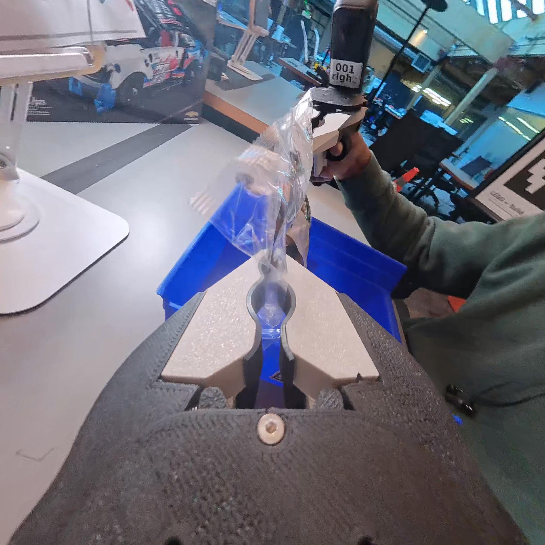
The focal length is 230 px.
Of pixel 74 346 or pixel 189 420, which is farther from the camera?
pixel 74 346

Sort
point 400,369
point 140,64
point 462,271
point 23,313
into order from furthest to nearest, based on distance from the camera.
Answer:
1. point 140,64
2. point 462,271
3. point 23,313
4. point 400,369

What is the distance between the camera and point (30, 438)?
16.3 centimetres

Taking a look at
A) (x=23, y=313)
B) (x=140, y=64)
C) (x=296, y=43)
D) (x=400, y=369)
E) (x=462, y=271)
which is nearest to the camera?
(x=400, y=369)

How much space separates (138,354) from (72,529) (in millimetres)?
38

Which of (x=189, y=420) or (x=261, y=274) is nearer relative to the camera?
(x=189, y=420)

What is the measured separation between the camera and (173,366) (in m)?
0.067

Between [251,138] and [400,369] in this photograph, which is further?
[251,138]

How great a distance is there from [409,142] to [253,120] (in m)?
0.833

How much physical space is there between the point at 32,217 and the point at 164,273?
0.500 feet

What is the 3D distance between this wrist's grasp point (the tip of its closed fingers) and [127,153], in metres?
0.428

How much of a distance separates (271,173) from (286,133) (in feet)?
0.098

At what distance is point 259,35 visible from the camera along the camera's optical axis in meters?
1.011

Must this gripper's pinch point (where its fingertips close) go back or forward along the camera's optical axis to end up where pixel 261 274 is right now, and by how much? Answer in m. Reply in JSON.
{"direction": "back", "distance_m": 0.047}

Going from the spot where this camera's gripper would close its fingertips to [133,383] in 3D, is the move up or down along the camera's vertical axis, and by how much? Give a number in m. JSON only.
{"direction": "down", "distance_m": 0.045}

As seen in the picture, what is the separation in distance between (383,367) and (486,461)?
0.320 meters

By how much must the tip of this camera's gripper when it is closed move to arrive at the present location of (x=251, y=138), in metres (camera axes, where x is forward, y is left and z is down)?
(0.555, 0.066, -0.400)

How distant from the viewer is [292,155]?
0.110 m

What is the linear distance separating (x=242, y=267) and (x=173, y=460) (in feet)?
0.258

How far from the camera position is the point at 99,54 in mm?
254

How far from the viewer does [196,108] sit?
0.593 meters

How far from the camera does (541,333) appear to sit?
10.87 inches

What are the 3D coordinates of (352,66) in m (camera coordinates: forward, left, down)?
(0.278, -0.098, -0.250)

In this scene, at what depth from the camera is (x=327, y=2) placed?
4.463 metres

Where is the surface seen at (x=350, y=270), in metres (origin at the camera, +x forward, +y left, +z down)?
(0.370, -0.127, -0.003)

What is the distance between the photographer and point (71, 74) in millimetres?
218

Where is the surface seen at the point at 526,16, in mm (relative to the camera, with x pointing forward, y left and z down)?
(4258, -4733, -4759)
